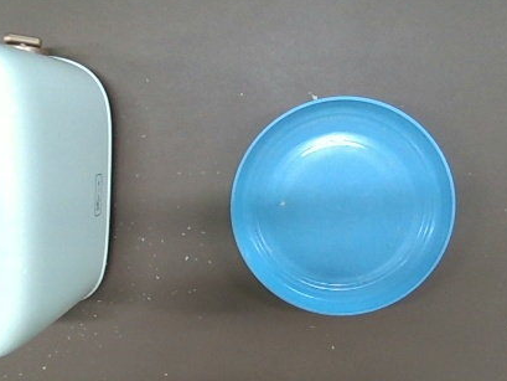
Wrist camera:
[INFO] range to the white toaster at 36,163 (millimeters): 316
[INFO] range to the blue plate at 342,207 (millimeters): 447
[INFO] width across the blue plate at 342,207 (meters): 0.198
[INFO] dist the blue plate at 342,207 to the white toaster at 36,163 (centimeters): 26.3
